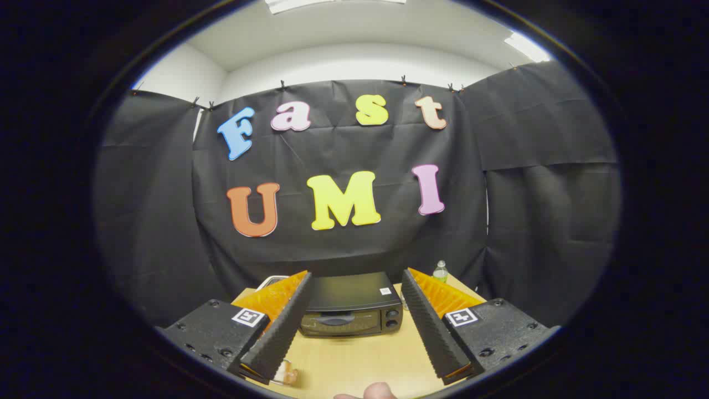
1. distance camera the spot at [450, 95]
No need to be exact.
I'd say 98cm.
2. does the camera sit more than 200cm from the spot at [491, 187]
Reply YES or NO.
NO
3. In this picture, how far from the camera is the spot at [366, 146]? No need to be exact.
94cm, roughly.
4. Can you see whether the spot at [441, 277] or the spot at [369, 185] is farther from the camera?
The spot at [369, 185] is the more distant one.
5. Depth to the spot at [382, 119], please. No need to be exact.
I'd estimate 96cm.
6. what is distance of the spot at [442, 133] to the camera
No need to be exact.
About 97cm.
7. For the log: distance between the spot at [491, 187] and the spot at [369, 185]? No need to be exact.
They're about 79cm apart.
